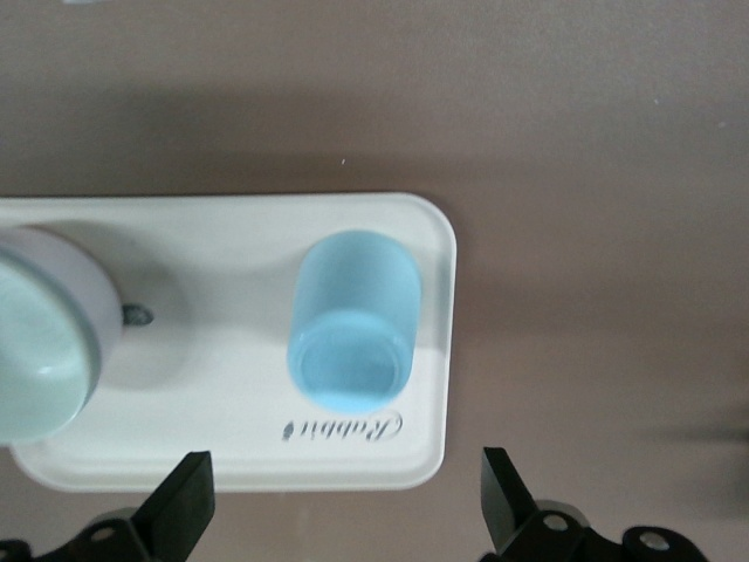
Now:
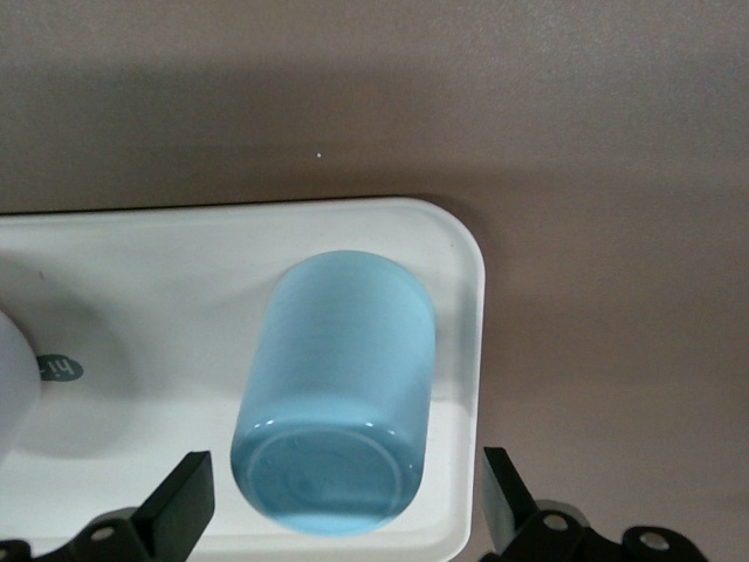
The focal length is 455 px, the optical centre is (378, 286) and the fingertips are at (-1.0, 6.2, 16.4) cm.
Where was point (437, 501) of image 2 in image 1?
[418, 433]
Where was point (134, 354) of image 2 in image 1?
[196, 305]
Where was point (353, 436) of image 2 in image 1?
[369, 335]
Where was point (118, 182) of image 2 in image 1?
[191, 174]
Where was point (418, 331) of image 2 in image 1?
[409, 284]
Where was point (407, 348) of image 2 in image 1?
[403, 291]
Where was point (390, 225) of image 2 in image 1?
[391, 212]
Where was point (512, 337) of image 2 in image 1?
[476, 299]
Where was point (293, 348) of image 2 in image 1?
[326, 287]
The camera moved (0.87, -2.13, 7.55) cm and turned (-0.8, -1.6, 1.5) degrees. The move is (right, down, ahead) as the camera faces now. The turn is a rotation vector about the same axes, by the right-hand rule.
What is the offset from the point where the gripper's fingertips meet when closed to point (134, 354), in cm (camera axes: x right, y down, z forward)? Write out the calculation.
Match in image 1: (196, 305)
Lens distortion: small
Without the rotation = (196, 305) rotated by (0.8, 1.6, -1.5) degrees = (211, 303)
Disparity in x = 211 - 134 = 77 px
Pixels from centre = 211 - 378 = -167 px
Depth = (focal length * move right - pixels from centre * move ahead) / disparity = (455 * 0.87 - (-167) * 7.55) / 77 = (395.85 - (-1260.85)) / 77 = 1656.7 / 77 = 21.5 cm
Right of the camera = (x - centre x) * depth / focal length = (134 - 378) * 21.5 / 455 = -11.5 cm
Down from the camera = (y - centre y) * depth / focal length = (354 - 286) * 21.5 / 455 = 3.2 cm
From the fingertips = (right, down, depth) - fingertips = (-11.5, 3.2, 21.5) - (-1.0, 6.2, 16.4) = (-10.5, -3.0, 5.1) cm
Is that point where the fingertips would close? no
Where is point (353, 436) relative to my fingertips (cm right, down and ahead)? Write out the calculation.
Match in image 1: (369, 335)
Lens distortion: small
Without the rotation = (369, 335) rotated by (0.8, 1.6, -1.5) degrees = (383, 329)
Disparity in y = 329 - 436 = -107 px
Pixels from centre = 329 - 286 = 43 px
Depth = (focal length * move down - pixels from centre * move ahead) / disparity = (455 * (-2.13) - 43 * 7.55) / (-107) = (-969.15 - 324.65) / (-107) = -1293.8 / (-107) = 12.1 cm
Right of the camera = (x - centre x) * depth / focal length = (353 - 378) * 12.1 / 455 = -0.7 cm
Down from the camera = (y - centre y) * depth / focal length = (436 - 286) * 12.1 / 455 = 4.0 cm
From the fingertips = (right, down, depth) - fingertips = (-0.7, 4.0, 12.1) - (-1.0, 6.2, 16.4) = (0.3, -2.2, -4.3) cm
Is that point where the fingertips would close? no
